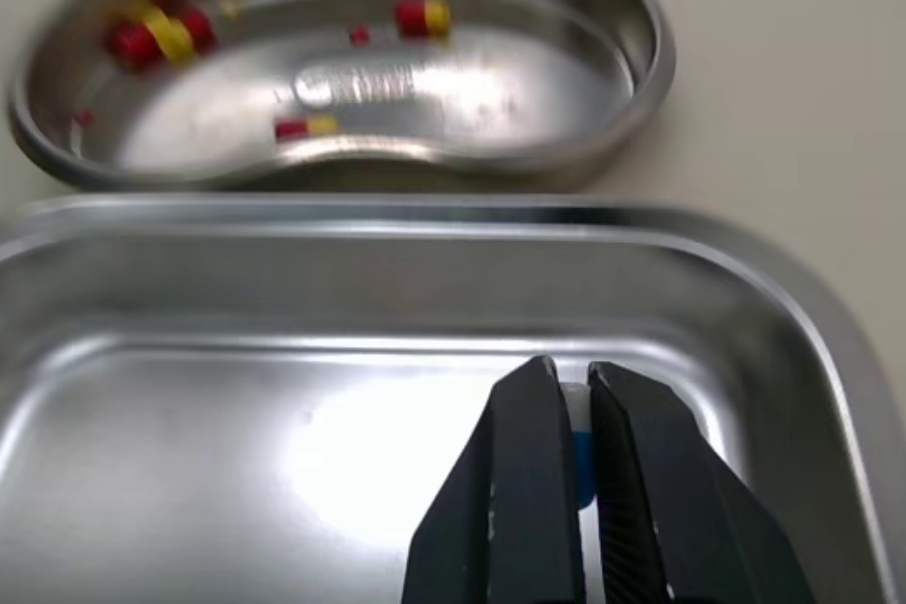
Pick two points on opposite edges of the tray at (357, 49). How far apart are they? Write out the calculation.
Real span: about 19.3 cm
Endpoints: (21, 65), (671, 36)
Apparent span = sqrt((671 - 21)^2 + (65 - 36)^2) = 651 px
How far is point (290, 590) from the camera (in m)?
0.145
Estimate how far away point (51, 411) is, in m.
0.164
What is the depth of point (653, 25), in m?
0.217
